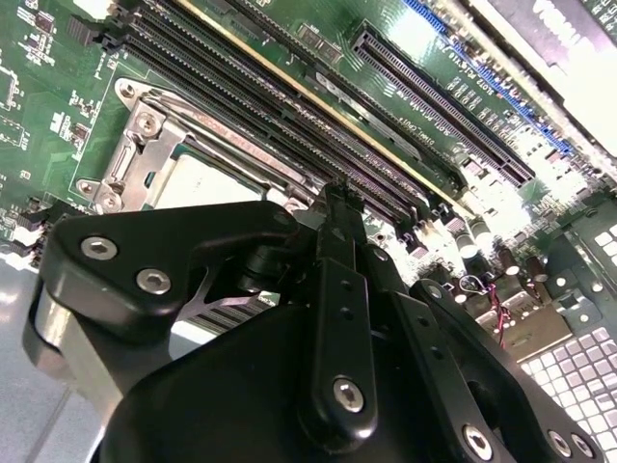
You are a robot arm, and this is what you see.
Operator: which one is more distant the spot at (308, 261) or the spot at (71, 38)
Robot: the spot at (71, 38)
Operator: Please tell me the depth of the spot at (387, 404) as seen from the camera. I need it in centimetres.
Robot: about 7.4cm
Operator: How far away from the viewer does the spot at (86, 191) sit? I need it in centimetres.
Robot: about 17.7cm
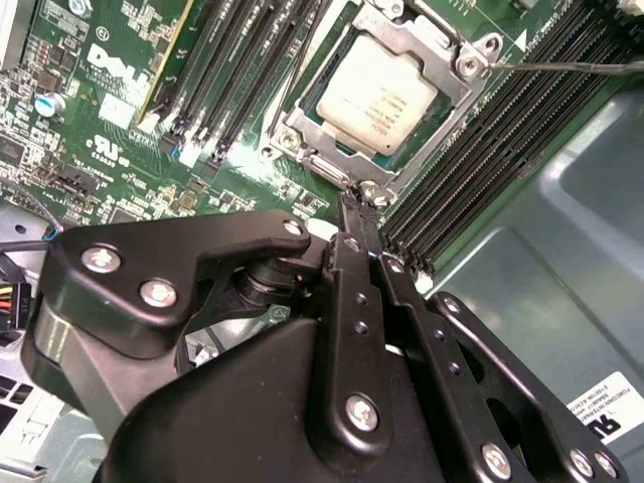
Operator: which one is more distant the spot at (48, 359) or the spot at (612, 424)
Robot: the spot at (612, 424)
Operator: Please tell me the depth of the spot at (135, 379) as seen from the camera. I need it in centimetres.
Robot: about 6.4cm
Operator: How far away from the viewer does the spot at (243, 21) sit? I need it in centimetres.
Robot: about 16.0cm
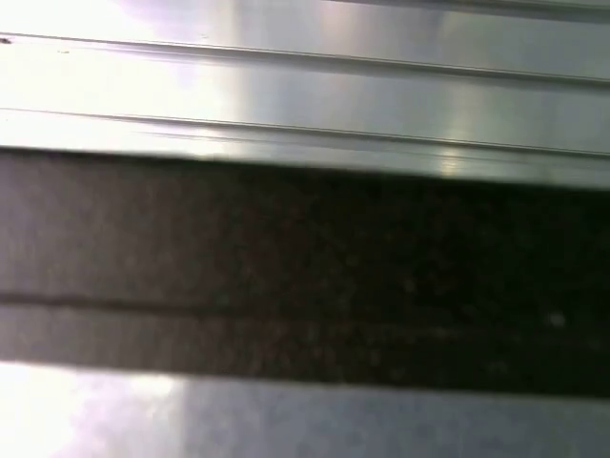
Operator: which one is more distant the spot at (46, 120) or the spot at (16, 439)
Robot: the spot at (46, 120)
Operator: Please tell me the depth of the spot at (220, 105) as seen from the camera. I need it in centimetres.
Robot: about 20.4cm
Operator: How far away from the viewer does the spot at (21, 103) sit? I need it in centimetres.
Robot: about 20.4cm
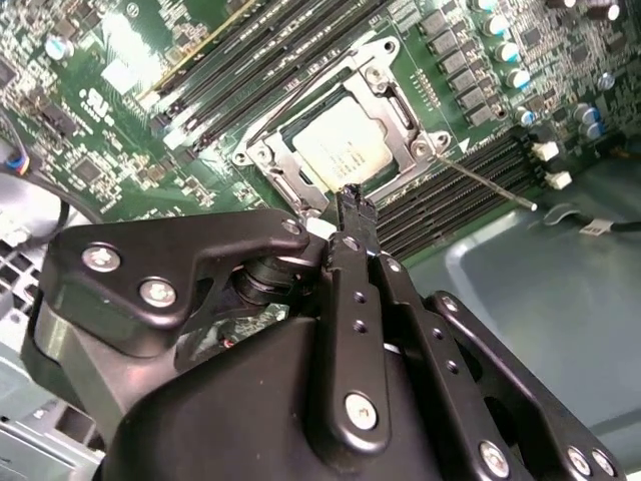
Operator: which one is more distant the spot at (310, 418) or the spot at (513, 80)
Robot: the spot at (513, 80)
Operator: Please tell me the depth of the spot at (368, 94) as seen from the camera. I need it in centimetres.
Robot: about 19.3cm
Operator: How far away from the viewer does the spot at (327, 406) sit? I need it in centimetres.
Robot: about 6.2cm
